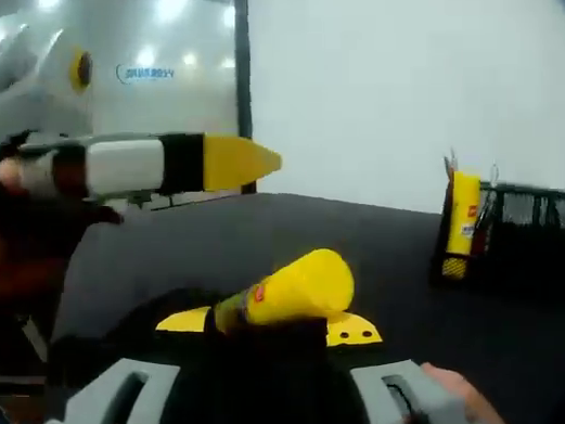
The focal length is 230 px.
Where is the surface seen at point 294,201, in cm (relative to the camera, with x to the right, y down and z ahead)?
(3.7, -3.4, 71.6)

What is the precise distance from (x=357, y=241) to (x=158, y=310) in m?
0.29

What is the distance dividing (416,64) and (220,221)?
0.62 meters

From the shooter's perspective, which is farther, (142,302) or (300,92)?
(300,92)

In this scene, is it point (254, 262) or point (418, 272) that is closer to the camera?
point (418, 272)

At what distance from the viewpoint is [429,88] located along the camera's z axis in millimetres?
403

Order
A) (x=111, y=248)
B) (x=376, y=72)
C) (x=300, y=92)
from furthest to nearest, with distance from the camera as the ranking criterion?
(x=300, y=92), (x=376, y=72), (x=111, y=248)

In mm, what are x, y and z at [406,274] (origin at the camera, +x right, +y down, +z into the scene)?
(137, 70, 221)

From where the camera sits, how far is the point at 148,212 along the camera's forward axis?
0.70m

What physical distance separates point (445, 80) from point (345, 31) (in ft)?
1.11

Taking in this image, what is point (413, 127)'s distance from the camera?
1.528ft

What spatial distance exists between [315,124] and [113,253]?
65.4cm

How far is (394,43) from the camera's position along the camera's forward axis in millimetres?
427

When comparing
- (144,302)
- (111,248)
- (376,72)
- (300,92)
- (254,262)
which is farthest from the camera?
(300,92)

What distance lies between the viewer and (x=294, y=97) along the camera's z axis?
0.73m

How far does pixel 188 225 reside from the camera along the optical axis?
501 mm

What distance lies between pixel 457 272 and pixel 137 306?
323mm

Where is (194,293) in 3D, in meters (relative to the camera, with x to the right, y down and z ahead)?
(-0.090, 0.085, 0.216)

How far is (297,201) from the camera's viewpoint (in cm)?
71.4

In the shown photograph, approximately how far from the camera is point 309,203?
0.67m

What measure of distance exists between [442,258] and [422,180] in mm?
362

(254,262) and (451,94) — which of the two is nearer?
(254,262)

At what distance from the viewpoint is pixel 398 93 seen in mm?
470
